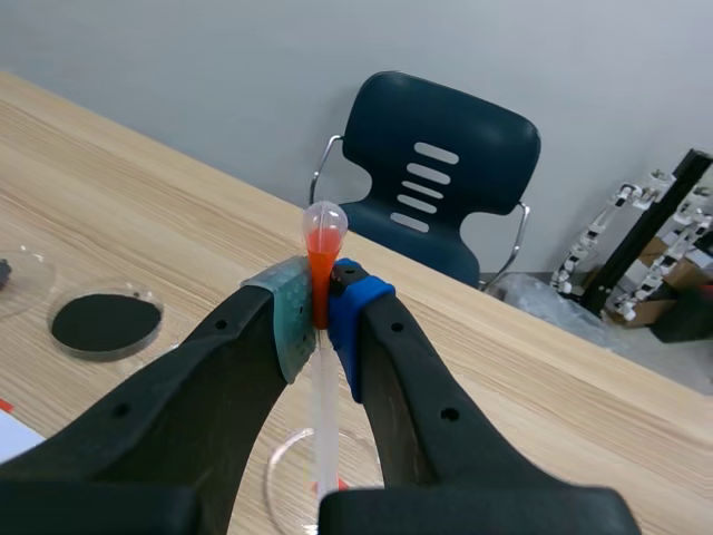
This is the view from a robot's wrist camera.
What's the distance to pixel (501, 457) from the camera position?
Approximately 5.8 cm.
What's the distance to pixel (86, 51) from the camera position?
Approximately 91.8 cm.
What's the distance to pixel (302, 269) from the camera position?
Approximately 11.4 cm.
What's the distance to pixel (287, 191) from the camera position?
Approximately 119.0 cm.
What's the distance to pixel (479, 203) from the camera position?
Approximately 105.1 cm.
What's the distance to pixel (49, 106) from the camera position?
Approximately 63.0 cm.
